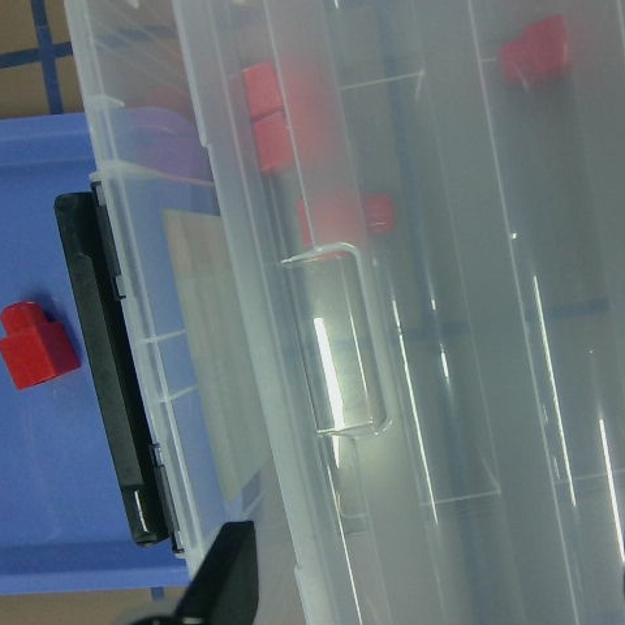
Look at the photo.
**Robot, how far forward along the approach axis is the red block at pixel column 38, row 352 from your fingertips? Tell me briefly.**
Still 24.7 cm.

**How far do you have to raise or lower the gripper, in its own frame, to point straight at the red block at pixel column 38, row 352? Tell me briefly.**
Target offset 0.4 cm up.

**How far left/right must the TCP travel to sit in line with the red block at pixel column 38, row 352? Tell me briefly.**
Best guess: 25.2 cm to the left.

